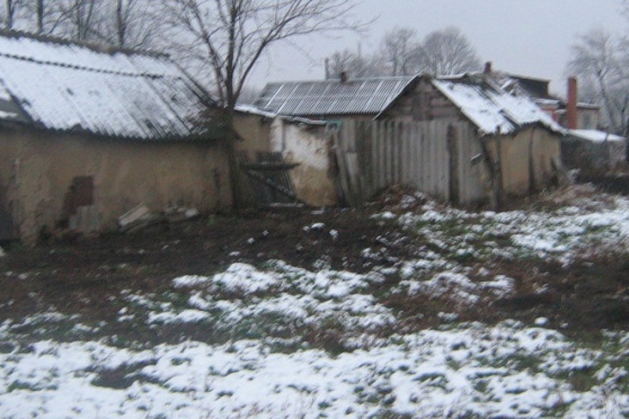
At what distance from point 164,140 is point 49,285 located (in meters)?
4.91

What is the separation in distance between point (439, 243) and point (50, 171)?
19.4 feet

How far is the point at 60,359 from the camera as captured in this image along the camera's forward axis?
20.5ft

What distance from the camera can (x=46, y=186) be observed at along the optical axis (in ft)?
36.5

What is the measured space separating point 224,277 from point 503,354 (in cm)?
372

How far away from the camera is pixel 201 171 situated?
46.4 feet

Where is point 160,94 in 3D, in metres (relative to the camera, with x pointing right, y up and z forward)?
(-2.97, 2.23, 14.26)

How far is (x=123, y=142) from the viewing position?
1239 cm

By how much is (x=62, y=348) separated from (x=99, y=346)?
0.31 metres

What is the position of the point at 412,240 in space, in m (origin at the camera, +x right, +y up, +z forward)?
(1.42, -0.45, 10.81)

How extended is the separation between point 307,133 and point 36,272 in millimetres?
7564

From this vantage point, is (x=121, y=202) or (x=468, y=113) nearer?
(x=121, y=202)

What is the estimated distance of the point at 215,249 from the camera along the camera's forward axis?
1047cm

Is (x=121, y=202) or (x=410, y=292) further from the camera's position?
(x=121, y=202)

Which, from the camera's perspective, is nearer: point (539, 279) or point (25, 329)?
point (25, 329)

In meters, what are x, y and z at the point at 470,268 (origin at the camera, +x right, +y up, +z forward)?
(1.98, -0.75, 9.43)

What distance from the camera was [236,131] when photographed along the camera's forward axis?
49.7 feet

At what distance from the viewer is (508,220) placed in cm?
1267

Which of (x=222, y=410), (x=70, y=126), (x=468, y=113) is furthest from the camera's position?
(x=468, y=113)

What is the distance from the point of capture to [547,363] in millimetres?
5867

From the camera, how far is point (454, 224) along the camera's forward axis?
40.1ft

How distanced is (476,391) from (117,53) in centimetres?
1167

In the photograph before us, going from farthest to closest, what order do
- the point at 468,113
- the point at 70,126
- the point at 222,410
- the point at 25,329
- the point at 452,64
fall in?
1. the point at 452,64
2. the point at 468,113
3. the point at 70,126
4. the point at 25,329
5. the point at 222,410
